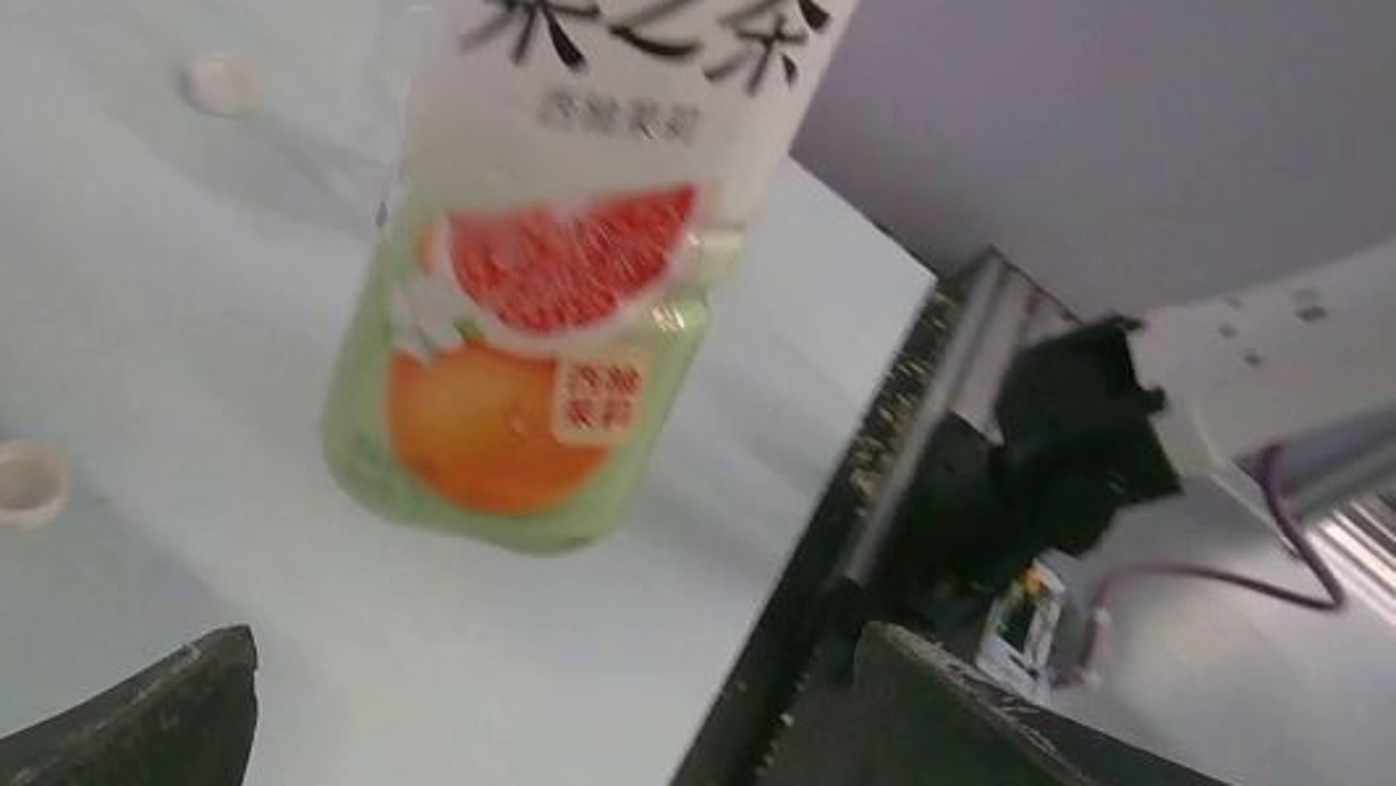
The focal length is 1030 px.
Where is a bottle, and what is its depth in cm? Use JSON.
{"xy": [614, 85], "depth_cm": 18.5}
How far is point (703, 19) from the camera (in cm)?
18.1
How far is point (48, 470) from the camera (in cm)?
38.7
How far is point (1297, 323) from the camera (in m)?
0.416
